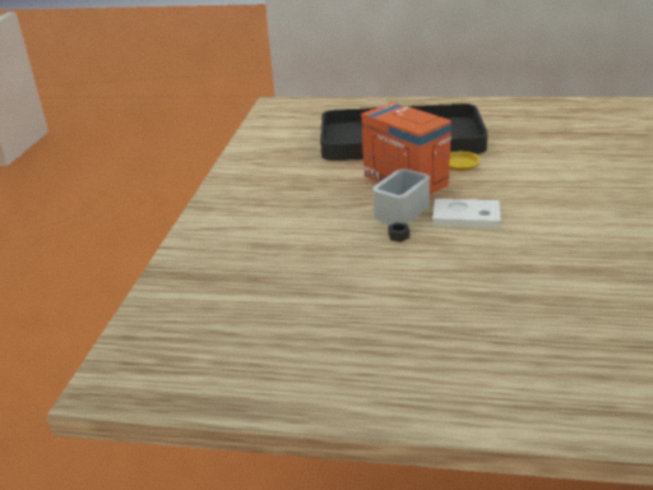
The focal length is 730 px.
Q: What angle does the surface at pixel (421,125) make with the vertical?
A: 89°
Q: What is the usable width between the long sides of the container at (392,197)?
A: 4 cm
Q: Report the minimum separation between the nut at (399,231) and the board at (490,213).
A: 4 cm
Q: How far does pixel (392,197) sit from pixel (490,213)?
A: 13 cm
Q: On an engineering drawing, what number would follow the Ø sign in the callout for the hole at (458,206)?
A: 3 cm
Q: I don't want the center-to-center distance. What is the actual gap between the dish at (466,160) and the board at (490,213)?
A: 10 cm
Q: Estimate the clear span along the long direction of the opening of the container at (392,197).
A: 7 cm
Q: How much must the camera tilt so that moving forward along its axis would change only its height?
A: 59°
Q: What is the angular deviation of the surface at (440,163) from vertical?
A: 0°
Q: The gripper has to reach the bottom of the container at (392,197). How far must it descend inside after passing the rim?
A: 4 cm
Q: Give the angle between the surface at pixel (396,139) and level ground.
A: 90°
